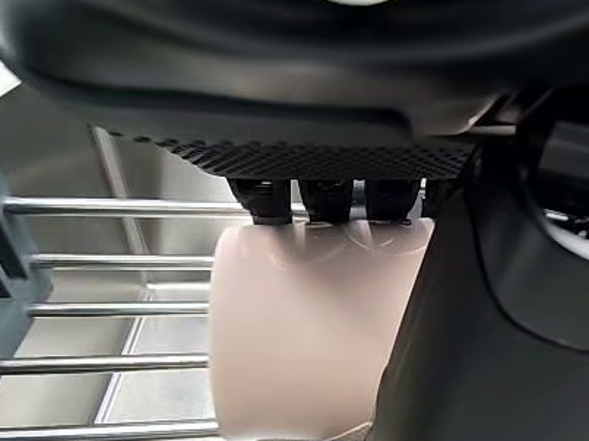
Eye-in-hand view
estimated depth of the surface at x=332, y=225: 0.138 m
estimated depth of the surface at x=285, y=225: 0.139 m
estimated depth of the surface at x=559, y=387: 0.056 m
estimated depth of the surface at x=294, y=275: 0.127 m
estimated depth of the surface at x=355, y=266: 0.126 m
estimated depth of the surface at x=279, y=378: 0.121 m
